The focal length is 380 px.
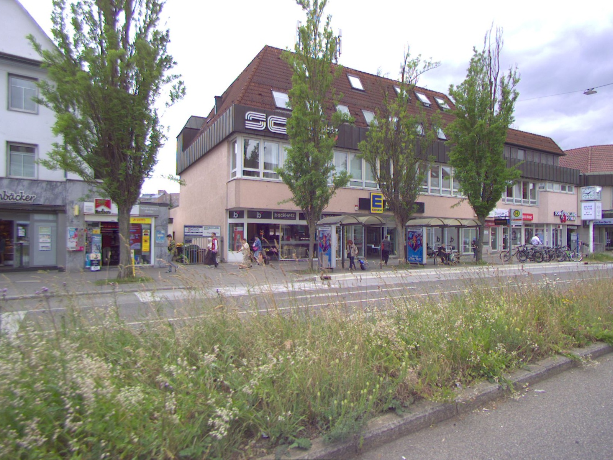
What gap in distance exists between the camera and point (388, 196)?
21149 millimetres

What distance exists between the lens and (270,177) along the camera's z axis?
2223 cm

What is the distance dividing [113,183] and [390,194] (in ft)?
44.0

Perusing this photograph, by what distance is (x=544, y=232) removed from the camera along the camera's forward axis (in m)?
38.5

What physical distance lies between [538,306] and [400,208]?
16.3 m

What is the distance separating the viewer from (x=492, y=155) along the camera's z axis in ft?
72.5

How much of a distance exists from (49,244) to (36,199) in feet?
6.74

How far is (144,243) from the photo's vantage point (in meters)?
19.2

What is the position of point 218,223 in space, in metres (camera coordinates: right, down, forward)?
(-5.37, -0.40, 22.92)

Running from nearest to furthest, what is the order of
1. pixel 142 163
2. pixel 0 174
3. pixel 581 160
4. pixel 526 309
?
pixel 526 309 → pixel 142 163 → pixel 0 174 → pixel 581 160

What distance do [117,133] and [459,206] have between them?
25661mm

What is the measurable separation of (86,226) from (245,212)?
8.29 metres

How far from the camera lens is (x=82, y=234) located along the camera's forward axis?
1774 cm

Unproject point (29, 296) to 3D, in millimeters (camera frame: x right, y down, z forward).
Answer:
(-7667, 1784, 10397)

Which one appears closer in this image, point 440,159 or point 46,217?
point 46,217

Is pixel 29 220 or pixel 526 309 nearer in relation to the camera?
pixel 526 309

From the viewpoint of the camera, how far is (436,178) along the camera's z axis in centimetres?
2952

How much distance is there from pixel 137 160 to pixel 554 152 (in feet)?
141

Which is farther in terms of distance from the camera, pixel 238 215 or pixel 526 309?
pixel 238 215

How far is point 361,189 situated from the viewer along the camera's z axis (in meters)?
25.6

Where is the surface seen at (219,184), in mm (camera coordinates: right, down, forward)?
(-5428, -2715, 23587)

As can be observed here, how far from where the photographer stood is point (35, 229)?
1739 centimetres

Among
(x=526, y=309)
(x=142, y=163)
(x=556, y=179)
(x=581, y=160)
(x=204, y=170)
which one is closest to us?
(x=526, y=309)
